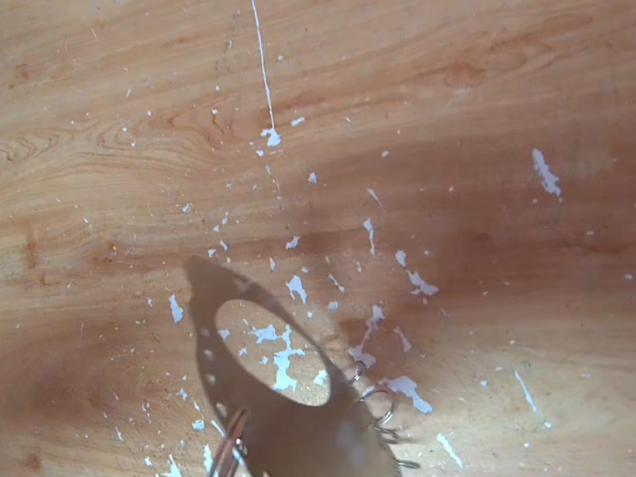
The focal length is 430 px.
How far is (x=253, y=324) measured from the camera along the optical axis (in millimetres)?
297

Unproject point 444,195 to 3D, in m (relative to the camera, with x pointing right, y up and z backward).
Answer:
(0.076, 0.024, -0.284)

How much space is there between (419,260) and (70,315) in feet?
0.930

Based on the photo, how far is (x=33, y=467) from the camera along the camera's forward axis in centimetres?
31.7

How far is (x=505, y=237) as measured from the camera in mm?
270

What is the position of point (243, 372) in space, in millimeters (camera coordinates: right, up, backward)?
(-53, -88, -291)

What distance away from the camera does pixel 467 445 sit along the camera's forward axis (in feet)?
0.818

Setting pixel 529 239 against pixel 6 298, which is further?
pixel 6 298

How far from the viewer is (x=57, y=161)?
0.380 m

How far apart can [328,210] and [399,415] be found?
0.428 ft

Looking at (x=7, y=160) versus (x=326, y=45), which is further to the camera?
(x=7, y=160)

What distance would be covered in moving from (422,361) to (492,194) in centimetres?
10.2

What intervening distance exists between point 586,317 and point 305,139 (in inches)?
7.79

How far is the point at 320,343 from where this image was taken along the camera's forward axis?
282 mm

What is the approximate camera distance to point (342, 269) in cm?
28.9

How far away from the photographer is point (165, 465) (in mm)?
290

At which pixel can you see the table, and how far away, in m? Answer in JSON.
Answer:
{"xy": [57, 94], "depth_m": 0.397}

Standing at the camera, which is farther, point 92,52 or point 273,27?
point 92,52
